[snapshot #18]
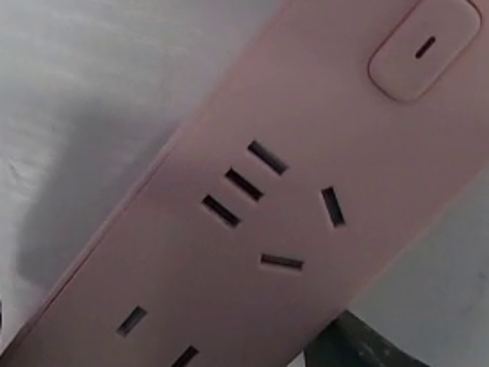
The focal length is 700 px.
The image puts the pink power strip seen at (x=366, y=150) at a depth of 4.5in.
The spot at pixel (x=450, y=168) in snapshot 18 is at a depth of 4.6in.
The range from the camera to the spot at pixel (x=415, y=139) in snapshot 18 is 4.5in.
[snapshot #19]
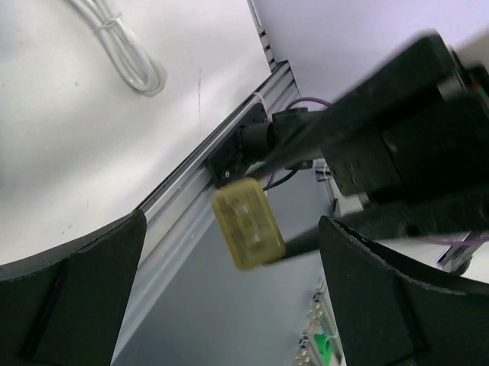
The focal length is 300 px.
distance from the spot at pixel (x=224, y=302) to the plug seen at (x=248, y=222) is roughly 14.1in
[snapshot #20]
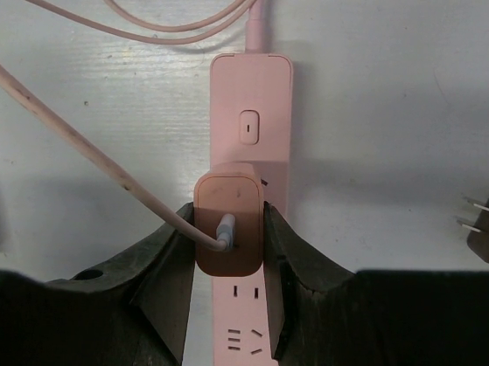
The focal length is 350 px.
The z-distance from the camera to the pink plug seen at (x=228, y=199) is 5.2in.
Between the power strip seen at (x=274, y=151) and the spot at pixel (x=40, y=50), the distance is 6.6in.
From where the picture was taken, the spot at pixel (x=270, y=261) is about 4.7in away.
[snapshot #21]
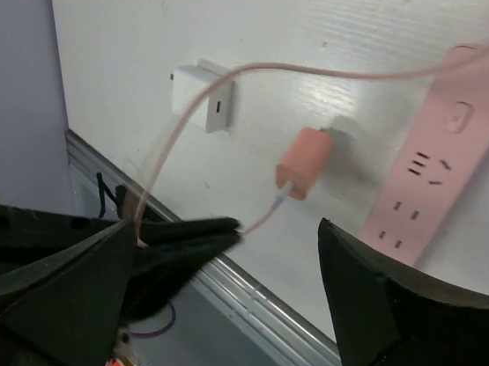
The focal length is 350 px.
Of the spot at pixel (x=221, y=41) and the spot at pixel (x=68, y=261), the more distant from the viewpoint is the spot at pixel (x=221, y=41).
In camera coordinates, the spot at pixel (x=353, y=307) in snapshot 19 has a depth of 4.0in.
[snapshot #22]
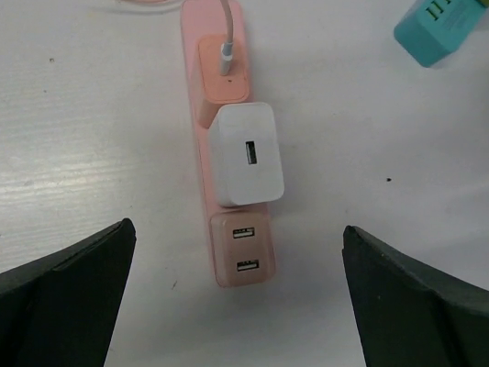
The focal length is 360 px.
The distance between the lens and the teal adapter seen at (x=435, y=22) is 11.6in.
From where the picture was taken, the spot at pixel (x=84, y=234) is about 9.7in away.
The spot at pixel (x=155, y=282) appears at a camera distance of 9.9in.
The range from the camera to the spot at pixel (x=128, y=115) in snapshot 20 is 8.6in.
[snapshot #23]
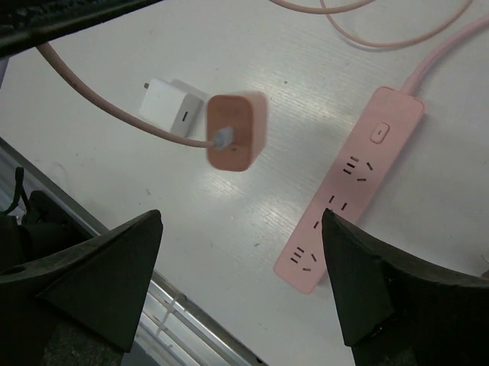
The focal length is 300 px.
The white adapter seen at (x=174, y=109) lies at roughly 13.4in from the camera.
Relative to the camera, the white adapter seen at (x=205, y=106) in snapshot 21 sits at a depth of 13.4in.
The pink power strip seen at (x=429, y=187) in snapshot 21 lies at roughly 8.9in from the camera.
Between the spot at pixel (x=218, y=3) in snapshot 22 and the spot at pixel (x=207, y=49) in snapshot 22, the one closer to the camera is the spot at pixel (x=207, y=49) in snapshot 22.
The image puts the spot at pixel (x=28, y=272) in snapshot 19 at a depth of 2.9in.
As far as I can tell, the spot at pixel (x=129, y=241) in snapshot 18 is 4.7in from the camera.
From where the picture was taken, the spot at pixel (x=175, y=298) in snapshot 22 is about 10.0in away.
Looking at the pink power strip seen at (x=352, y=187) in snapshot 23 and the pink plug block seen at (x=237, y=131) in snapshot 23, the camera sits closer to the pink plug block.
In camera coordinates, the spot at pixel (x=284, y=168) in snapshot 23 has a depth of 12.6in.
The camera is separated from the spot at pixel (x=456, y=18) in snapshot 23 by 10.1in.
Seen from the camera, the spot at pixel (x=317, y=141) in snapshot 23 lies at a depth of 12.1in.
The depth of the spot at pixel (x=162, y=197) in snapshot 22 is 10.2in.
